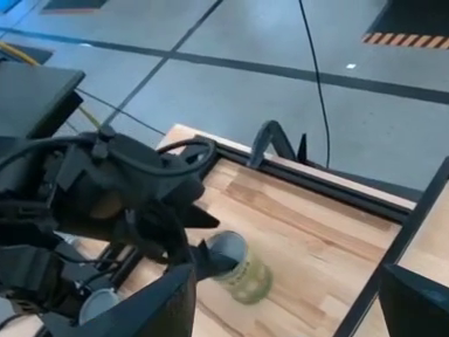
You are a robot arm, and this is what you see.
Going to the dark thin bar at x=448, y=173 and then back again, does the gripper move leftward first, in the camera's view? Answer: No
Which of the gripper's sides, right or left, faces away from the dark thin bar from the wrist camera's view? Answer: Left
